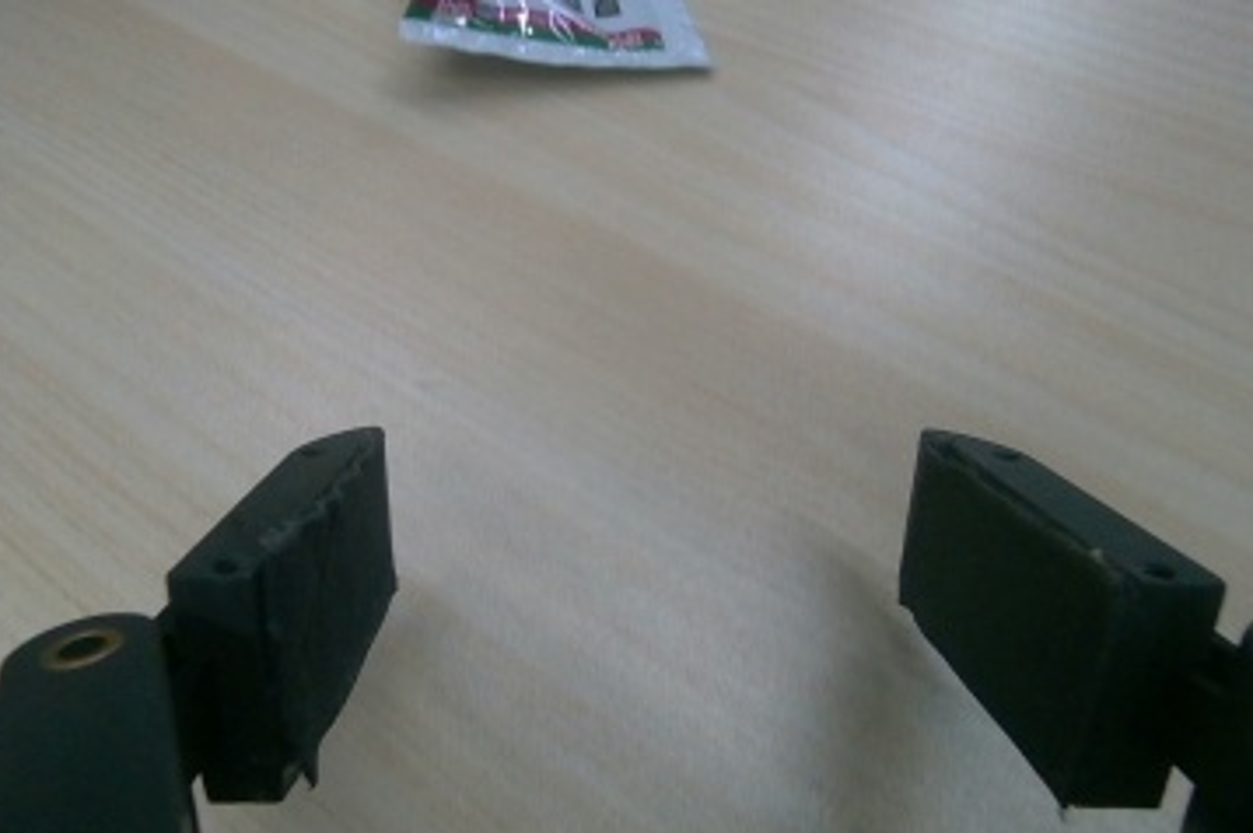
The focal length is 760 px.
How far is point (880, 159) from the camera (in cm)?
15.9
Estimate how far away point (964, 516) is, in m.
0.08
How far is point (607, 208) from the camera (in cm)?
15.2
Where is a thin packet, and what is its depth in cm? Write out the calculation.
Location: (558, 36)
Edges: (404, 35), (698, 35)
Size in the image = 698 - 404 = 294 px
Actual size ≈ 6.9 cm
Distance = focal length · actual size / size in the image = 760 · 6.9 / 294 = 17.8 cm
